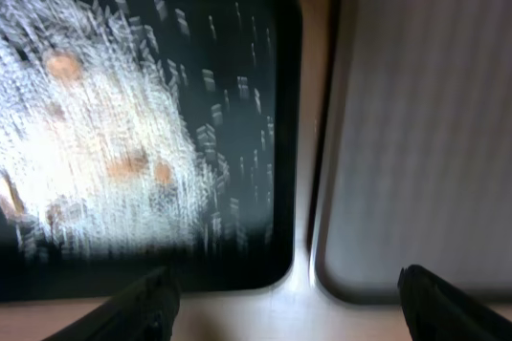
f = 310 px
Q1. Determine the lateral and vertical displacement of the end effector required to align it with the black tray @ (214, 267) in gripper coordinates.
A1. The alignment correction needed for the black tray @ (214, 267) in gripper coordinates is 50 mm to the left and 85 mm down.

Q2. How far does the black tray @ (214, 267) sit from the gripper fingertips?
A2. Right now, the black tray @ (214, 267) is 138 mm from the gripper tips.

